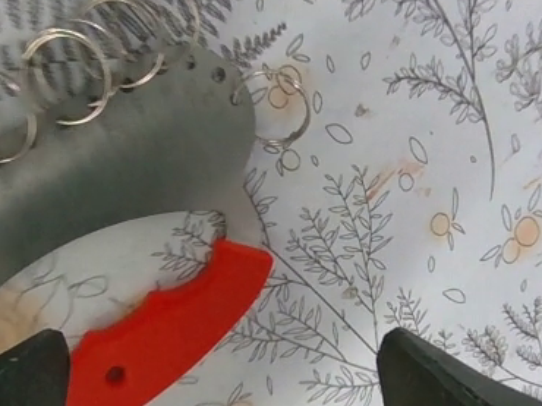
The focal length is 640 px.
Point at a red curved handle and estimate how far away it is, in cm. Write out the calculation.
Pixel: (135, 355)
Opposite edges: (133, 311), (179, 376)
Size in pixels = sqrt((179 - 133)^2 + (376 - 311)^2) = 80 px
Physical size ≈ 2.5 cm
Depth = focal length * physical size / size in pixels = 640 * 2.5 / 80 = 20.0 cm
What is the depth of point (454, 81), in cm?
21.4
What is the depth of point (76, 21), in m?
0.167
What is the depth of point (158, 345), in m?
0.192
